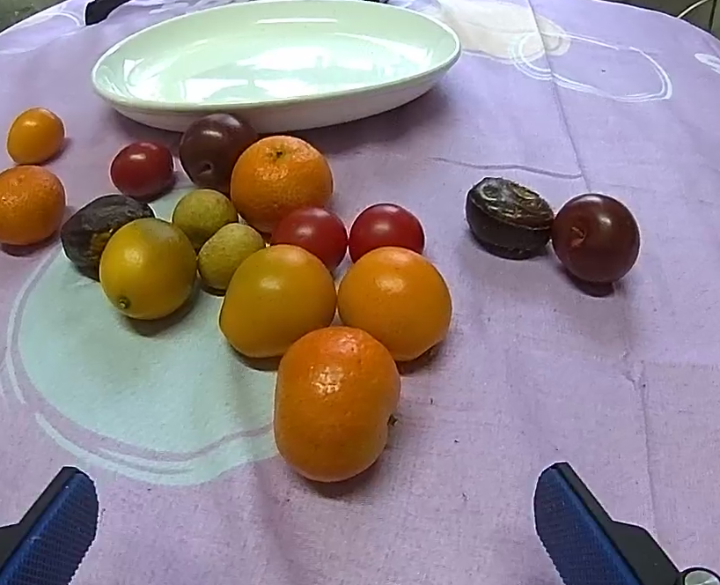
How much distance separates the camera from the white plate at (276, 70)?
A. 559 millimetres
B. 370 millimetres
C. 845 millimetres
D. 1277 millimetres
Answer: B
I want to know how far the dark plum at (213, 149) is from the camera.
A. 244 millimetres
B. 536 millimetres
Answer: A
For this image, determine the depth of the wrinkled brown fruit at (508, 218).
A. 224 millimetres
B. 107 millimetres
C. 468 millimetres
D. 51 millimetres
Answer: A
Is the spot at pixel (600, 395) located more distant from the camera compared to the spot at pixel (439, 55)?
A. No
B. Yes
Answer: A
